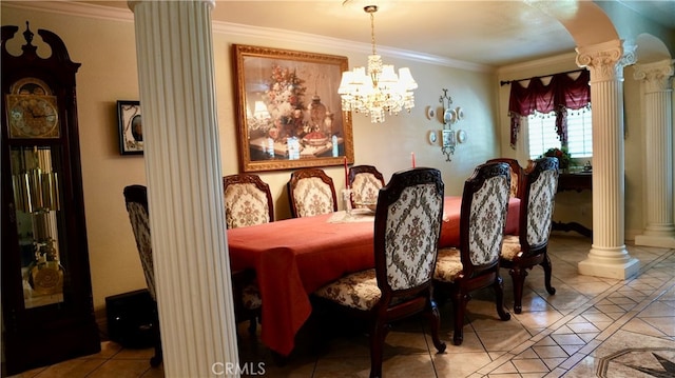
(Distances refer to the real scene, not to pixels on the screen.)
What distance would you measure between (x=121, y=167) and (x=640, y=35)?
4.51 m

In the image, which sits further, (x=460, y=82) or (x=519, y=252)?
(x=460, y=82)

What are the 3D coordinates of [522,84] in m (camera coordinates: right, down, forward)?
(2.52, -1.42, 6.32)

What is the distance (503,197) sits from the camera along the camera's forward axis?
2893 millimetres

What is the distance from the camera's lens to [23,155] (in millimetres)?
2801

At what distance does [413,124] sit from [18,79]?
4006mm

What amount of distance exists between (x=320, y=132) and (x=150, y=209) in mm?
3278

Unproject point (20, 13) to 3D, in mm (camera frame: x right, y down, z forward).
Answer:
(-2098, -1166, 3076)

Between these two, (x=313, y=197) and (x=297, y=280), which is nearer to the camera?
(x=297, y=280)

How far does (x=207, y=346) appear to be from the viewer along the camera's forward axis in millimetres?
1478

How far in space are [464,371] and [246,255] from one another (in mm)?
1291

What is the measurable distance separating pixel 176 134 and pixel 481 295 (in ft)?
9.84

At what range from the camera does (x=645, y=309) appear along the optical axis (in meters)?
3.14

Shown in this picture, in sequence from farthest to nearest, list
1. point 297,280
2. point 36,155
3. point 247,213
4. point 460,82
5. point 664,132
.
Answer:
point 460,82 > point 664,132 > point 247,213 > point 36,155 > point 297,280

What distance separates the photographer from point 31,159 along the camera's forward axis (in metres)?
2.83

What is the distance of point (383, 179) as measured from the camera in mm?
4887

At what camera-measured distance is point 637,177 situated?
5.48 meters

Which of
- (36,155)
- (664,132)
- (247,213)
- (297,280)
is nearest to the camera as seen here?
(297,280)

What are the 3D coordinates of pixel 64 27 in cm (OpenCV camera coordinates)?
(-190, -112, 324)

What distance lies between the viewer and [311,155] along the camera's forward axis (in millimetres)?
4578

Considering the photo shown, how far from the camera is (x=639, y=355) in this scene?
96.4 inches

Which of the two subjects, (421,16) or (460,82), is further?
(460,82)

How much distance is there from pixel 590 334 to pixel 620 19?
102 inches
